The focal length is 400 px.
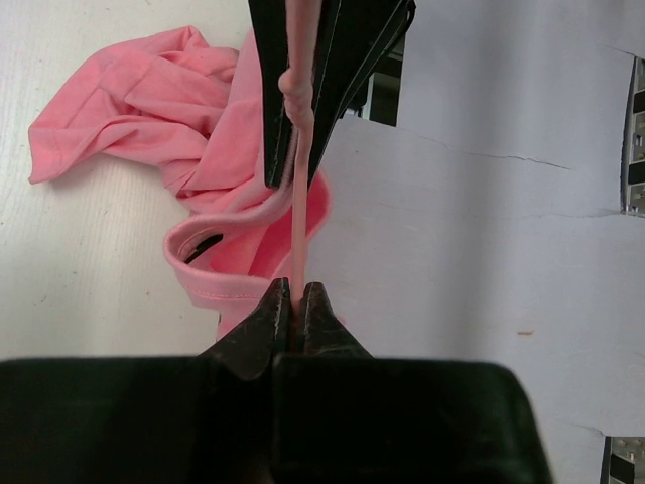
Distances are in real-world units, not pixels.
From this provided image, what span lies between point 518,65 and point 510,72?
0.058 feet

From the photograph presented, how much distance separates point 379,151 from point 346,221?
0.301 ft

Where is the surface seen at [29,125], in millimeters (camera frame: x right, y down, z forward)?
(-257, -108, 352)

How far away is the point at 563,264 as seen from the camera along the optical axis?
1.756 feet

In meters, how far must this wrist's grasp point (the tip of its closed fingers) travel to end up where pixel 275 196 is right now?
0.037

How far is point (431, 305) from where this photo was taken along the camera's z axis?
471 millimetres

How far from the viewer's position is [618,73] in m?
0.572

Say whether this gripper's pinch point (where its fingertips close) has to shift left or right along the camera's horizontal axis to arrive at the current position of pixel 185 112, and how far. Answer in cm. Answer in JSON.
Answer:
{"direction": "left", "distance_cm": 10.8}

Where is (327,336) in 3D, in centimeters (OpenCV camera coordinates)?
(0.3, 2.1, 9.2)

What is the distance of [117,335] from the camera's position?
0.368m

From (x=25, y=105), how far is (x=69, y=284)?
16.6 cm

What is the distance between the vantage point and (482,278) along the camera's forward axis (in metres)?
0.494

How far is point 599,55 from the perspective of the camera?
56.2 cm

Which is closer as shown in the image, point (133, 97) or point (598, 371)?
point (133, 97)

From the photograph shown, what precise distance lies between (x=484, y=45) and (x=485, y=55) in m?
0.013

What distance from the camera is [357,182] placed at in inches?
17.47

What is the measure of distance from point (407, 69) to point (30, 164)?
410 mm

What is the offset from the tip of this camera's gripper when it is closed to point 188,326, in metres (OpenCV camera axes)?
(-0.118, 0.062, 0.238)

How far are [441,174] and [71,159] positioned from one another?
0.392 m

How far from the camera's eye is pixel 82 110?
1.137 feet

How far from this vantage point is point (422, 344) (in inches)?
18.32

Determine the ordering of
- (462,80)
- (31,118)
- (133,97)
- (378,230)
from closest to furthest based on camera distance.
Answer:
(133,97) → (31,118) → (378,230) → (462,80)

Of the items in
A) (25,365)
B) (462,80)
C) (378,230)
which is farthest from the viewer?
(462,80)

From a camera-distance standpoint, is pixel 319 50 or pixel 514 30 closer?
pixel 319 50

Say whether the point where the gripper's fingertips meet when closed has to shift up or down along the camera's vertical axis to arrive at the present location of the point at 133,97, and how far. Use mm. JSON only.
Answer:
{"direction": "up", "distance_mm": 142}

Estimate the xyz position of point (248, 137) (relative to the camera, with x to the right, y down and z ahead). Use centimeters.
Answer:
(-5.6, -9.1, 33.2)

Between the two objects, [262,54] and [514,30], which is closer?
[262,54]
